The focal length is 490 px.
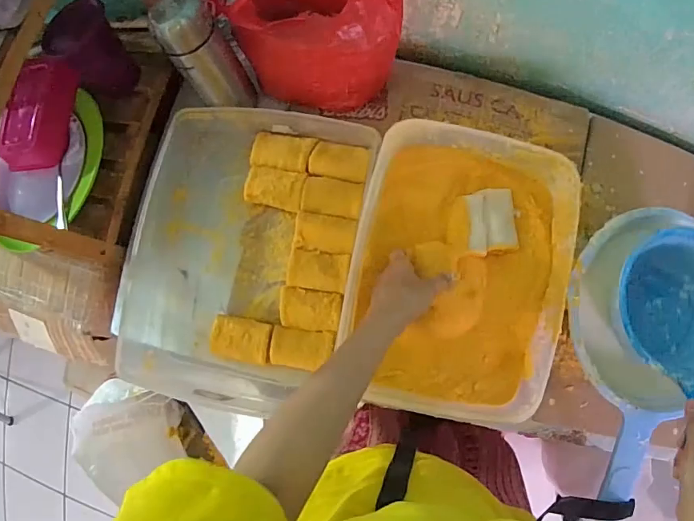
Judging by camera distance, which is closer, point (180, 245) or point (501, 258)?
point (501, 258)

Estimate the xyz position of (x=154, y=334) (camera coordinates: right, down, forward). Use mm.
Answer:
(-266, 92, 637)

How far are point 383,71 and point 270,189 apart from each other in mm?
203

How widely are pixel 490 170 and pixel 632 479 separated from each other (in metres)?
0.415

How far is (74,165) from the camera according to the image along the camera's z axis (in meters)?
0.599

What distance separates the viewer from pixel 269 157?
0.634 metres

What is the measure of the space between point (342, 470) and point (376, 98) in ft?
1.584

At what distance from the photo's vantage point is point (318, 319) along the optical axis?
0.591 metres

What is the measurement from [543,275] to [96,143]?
0.604 meters

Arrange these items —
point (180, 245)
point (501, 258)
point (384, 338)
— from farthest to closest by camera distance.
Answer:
point (180, 245) → point (501, 258) → point (384, 338)

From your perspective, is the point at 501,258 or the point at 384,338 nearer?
the point at 384,338

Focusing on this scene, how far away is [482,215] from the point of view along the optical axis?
0.568m

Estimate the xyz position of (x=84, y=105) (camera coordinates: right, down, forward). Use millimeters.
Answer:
(-380, -232, 612)

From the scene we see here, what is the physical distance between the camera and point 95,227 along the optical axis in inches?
23.67

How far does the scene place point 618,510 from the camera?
45.2 centimetres

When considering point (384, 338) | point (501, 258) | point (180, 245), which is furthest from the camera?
point (180, 245)

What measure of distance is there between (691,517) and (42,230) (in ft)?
2.376

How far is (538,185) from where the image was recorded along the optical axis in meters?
0.585

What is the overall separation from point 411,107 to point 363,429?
454mm

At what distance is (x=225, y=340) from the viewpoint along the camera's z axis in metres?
0.596

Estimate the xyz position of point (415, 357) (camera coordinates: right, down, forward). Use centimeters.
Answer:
(7.8, 10.9, 54.8)

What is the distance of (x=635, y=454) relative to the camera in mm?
454
